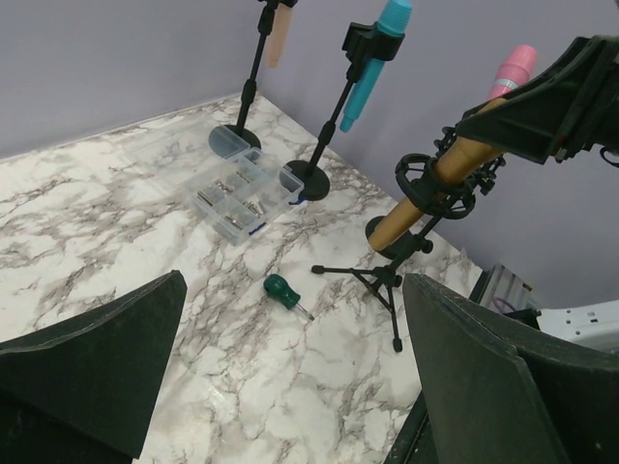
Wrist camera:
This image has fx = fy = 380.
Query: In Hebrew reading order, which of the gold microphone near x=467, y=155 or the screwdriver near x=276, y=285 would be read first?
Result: The gold microphone.
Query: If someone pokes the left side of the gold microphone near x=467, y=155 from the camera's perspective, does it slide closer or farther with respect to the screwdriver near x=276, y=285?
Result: Farther.
